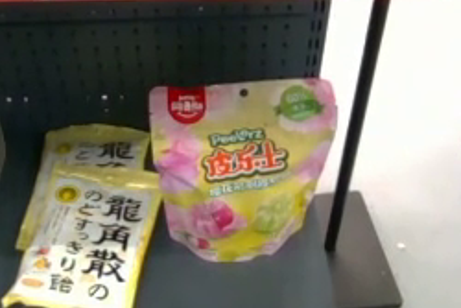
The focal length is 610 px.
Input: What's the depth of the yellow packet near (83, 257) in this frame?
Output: about 63.7 cm
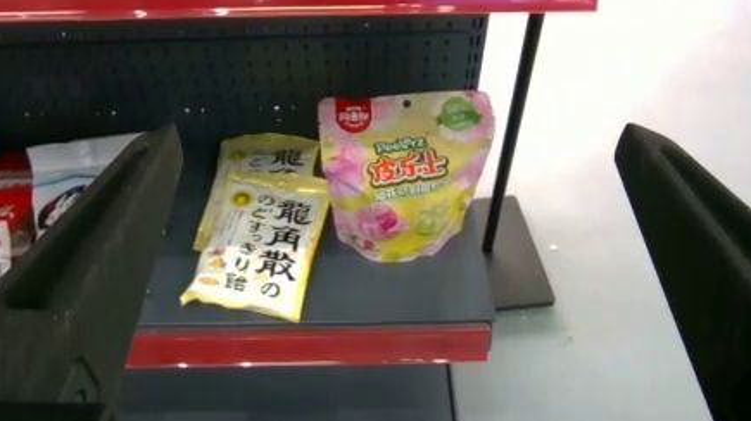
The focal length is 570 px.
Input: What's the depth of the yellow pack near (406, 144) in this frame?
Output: about 56.6 cm
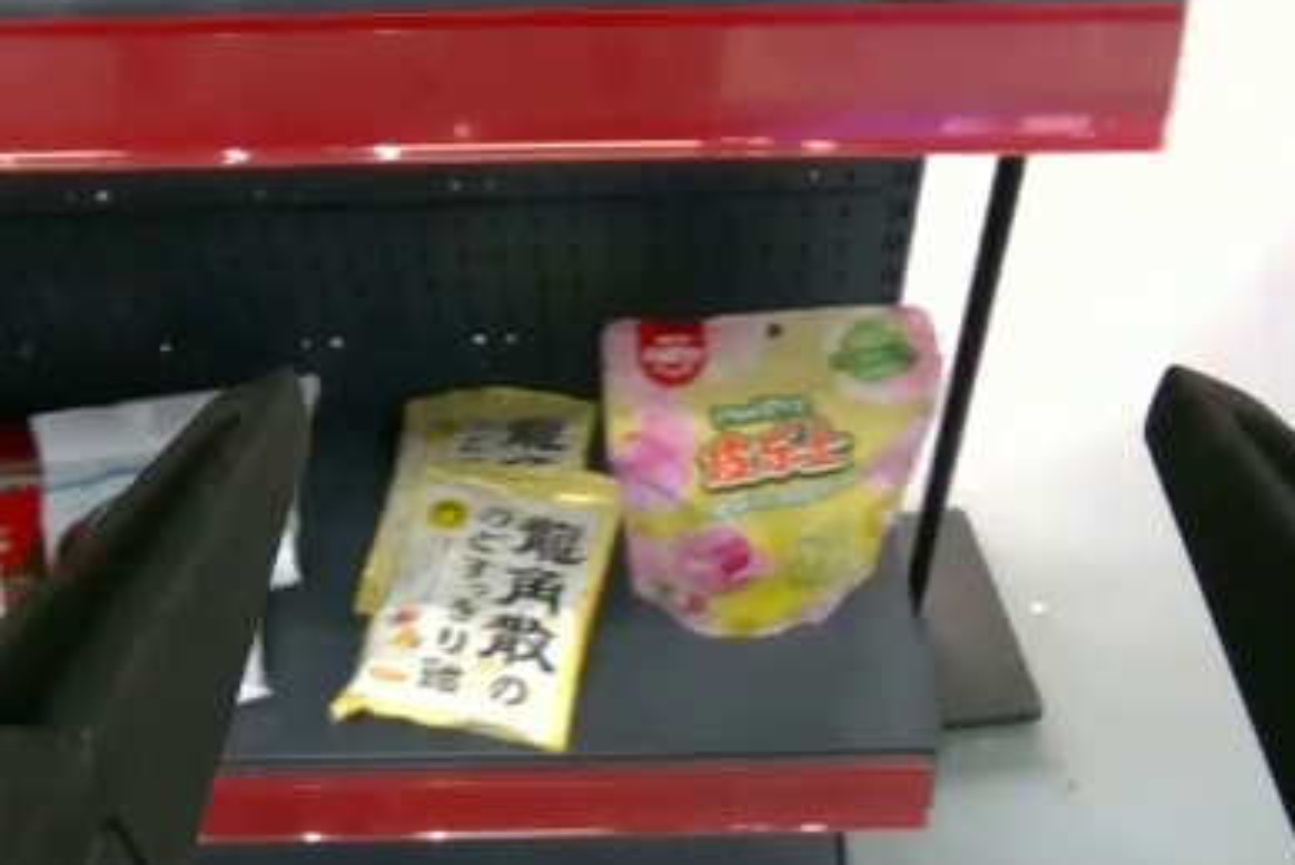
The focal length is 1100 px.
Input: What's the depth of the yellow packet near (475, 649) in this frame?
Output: about 62.7 cm
